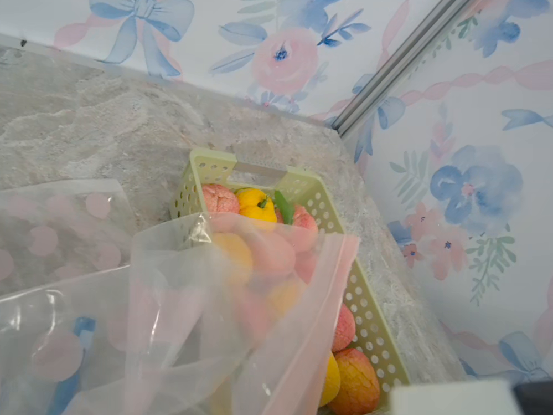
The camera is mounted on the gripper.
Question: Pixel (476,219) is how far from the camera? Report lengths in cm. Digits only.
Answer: 69.2

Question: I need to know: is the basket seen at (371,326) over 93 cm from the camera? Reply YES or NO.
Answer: NO.

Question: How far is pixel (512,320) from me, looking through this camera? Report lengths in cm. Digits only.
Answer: 64.1

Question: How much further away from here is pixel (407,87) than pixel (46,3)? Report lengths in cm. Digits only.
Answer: 34.6

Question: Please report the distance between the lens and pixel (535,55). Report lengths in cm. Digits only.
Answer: 64.9

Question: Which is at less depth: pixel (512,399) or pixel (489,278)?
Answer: pixel (512,399)

